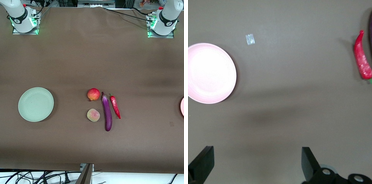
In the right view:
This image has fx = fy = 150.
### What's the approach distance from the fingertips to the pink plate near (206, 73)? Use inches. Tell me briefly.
Roughly 13.7 inches ahead of the tips.

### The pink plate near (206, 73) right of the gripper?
no

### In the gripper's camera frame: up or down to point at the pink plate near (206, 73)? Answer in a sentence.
Go up.

